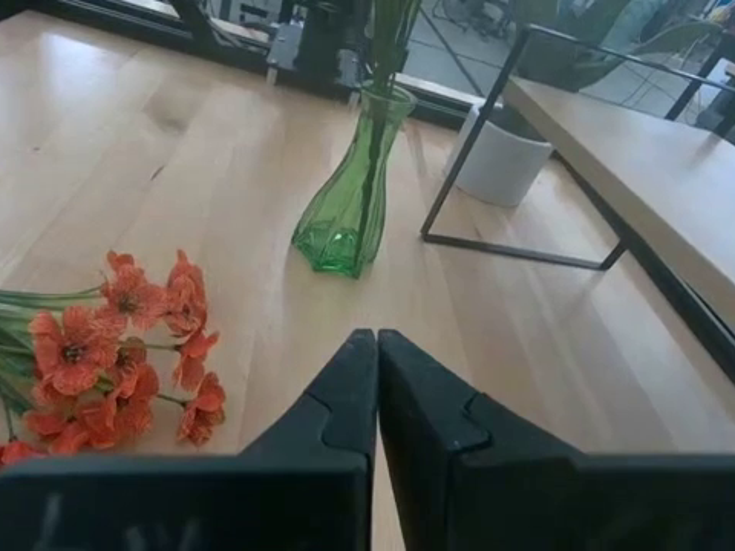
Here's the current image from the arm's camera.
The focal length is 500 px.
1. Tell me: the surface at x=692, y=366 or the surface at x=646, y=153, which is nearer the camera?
The surface at x=646, y=153 is nearer the lens.
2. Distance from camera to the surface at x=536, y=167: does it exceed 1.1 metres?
Nope.
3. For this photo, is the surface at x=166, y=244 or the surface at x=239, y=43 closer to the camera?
The surface at x=166, y=244 is closer to the camera.
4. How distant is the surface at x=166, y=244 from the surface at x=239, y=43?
It comes to 0.38 metres.
